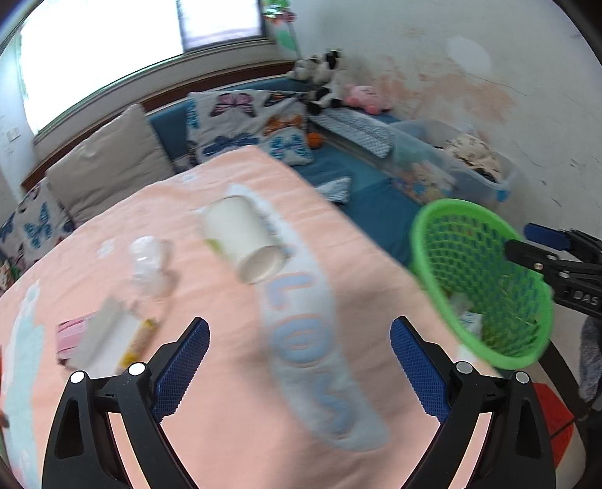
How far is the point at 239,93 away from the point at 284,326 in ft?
3.599

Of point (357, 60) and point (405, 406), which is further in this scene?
point (357, 60)

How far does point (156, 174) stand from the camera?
2.936ft

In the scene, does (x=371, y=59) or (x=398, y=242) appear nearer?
(x=398, y=242)

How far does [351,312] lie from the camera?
22.2 cm

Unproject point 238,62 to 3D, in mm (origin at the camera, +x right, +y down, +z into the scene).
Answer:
(-474, -1410, 1392)

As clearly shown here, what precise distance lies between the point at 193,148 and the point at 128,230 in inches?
31.19

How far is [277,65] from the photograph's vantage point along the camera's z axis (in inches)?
48.38

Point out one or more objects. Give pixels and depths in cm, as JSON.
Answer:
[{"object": "yellow label", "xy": [137, 343], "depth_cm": 18.2}, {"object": "white paper cup", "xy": [245, 238], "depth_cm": 22.6}, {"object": "basket", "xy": [481, 277], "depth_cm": 35.7}, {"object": "pink blanket", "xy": [229, 417], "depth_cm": 15.6}]

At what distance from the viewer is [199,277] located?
25.9cm

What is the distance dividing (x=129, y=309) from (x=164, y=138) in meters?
0.996

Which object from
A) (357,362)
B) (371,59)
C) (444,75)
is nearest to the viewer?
(357,362)

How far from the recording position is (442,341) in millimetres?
187

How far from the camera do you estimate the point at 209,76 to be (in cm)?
112.4

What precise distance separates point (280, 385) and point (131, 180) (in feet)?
3.466

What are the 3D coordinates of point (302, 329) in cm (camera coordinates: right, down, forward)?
(0.2, 7.9, 21.4)

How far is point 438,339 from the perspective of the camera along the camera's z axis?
19.0cm

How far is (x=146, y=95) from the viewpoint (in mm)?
1185
